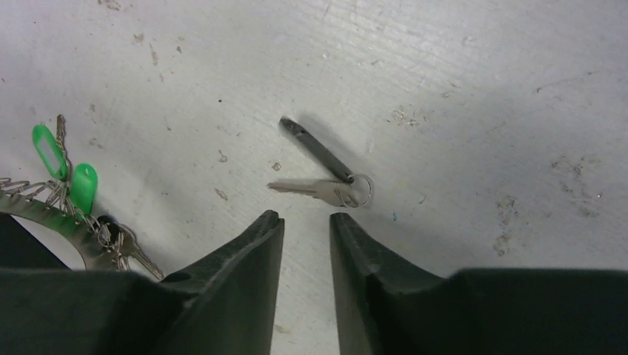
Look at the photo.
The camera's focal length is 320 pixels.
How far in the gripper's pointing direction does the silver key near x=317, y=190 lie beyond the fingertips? 0.028 meters
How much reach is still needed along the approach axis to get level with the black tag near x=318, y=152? 0.040 meters
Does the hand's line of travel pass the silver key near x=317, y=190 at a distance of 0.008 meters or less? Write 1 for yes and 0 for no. 0
